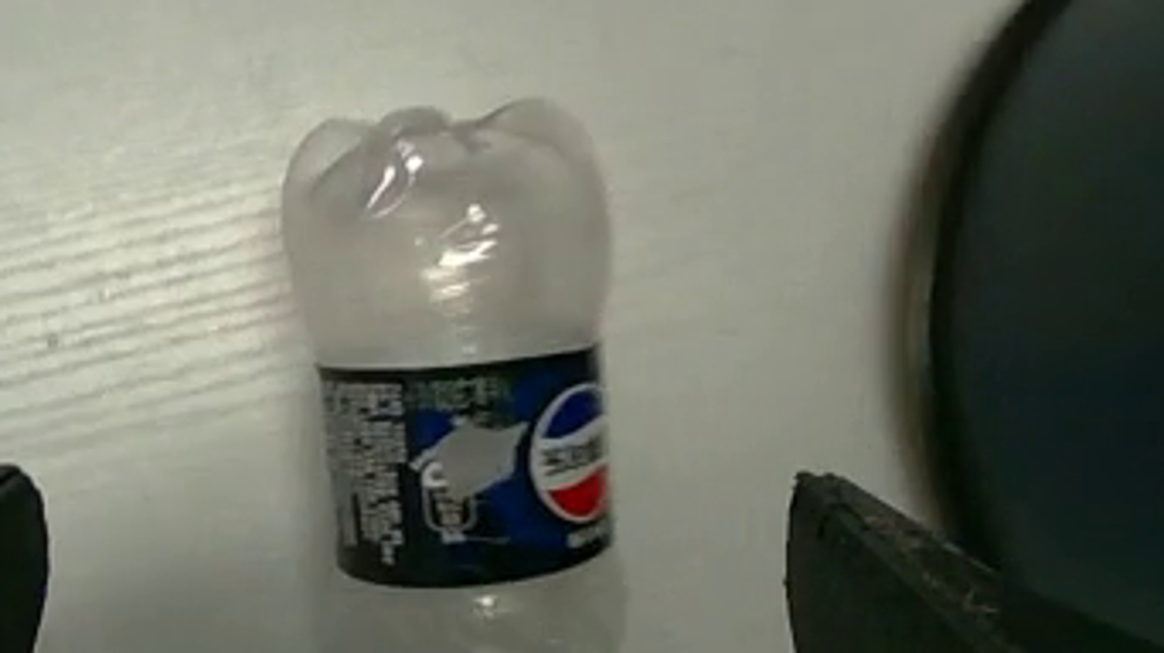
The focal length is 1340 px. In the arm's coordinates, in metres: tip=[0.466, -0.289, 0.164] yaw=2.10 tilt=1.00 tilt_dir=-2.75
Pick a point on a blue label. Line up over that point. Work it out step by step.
Blue label: at (471, 474)
Where the gripper would land: (302, 494)
Gap right in the image ≈ 0.025 m
Gap up in the image ≈ 0.004 m
Image right, in the arm's axes = (cos(yaw), sin(yaw)) = (cos(2.10), sin(2.10)) = (-0.505, 0.863)
Image up, in the arm's axes = (-sin(yaw), cos(yaw)) = (-0.863, -0.505)
Move = gap right * image right + gap up * image up = 0.025 * (-0.505, 0.863) + 0.004 * (-0.863, -0.505) = (-0.016, 0.020) m
New position = tip + move = (0.466, -0.289) + (-0.016, 0.020) = (0.450, -0.269) m
Length of the move = sqrt((-0.016)^2 + 0.020^2) = 0.026 m
Lined up before the move (within 0.02 m)? 0.026 >= 0.02, so no
